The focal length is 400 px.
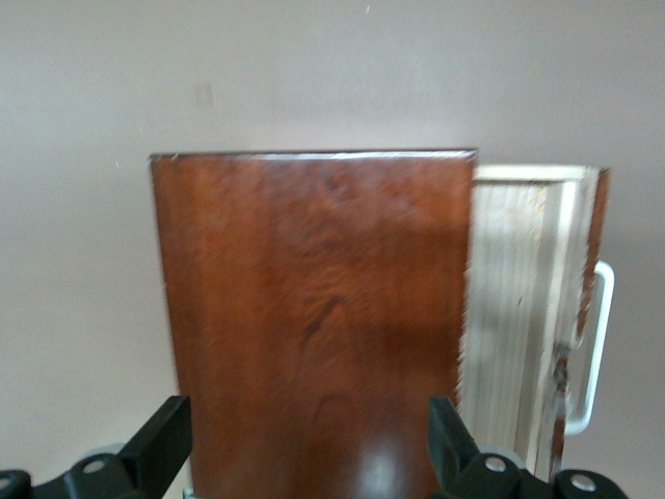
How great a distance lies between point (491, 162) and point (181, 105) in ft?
1.31

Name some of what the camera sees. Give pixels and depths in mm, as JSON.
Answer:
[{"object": "polished lid", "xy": [311, 322], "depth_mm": 334}]

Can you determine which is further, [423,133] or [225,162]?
[423,133]

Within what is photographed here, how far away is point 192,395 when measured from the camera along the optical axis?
1.234ft

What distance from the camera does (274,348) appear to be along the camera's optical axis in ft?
1.14

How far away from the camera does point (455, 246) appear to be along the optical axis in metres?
0.30

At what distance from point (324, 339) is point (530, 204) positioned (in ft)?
0.71

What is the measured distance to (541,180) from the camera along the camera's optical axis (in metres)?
0.35

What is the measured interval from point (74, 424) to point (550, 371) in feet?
2.52

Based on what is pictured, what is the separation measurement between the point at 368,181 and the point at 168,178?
164mm

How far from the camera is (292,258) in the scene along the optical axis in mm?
323

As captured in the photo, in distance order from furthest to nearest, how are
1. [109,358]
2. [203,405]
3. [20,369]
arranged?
[20,369] > [109,358] > [203,405]

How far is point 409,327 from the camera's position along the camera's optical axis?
31.9cm

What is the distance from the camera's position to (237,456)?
385 mm

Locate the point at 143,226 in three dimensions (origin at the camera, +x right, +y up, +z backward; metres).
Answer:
(-0.279, 0.041, -0.583)

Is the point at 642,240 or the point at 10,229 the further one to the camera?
the point at 10,229

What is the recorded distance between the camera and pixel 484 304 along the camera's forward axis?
1.270 ft

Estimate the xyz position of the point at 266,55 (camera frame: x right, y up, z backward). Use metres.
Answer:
(-0.085, 0.243, -0.491)
